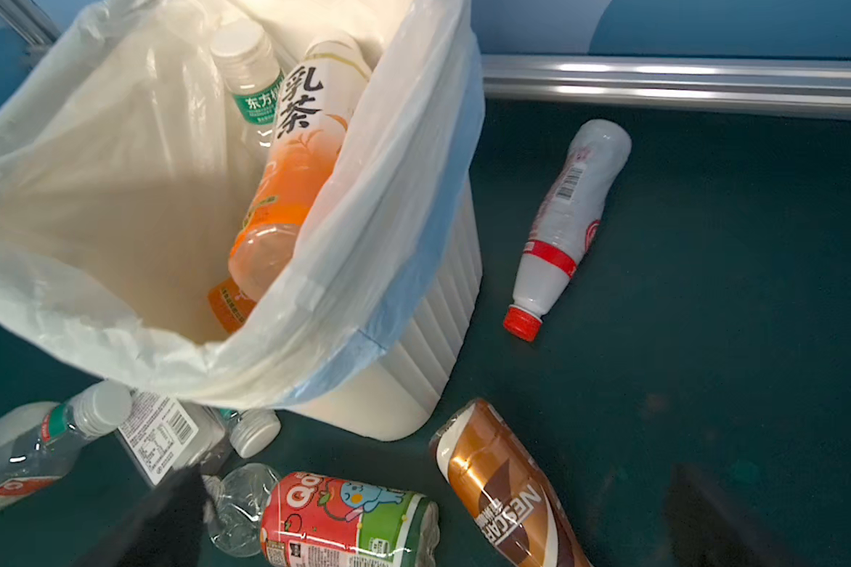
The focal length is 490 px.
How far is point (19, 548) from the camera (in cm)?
45.1
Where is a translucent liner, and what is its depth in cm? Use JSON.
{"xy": [389, 1], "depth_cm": 28.2}
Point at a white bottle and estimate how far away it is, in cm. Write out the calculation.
Location: (563, 226)
Opposite edges: (514, 335), (612, 122)
Size in the image = √((612 − 514)² + (335 − 122)²) = 234 px
Actual size ≈ 20.7 cm
Distance = focal length × actual size ÷ size in the image = 490 × 20.7 ÷ 234 = 43.3 cm
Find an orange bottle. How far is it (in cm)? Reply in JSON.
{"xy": [291, 173], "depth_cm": 23.0}
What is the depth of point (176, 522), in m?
0.086
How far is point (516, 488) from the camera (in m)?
0.336
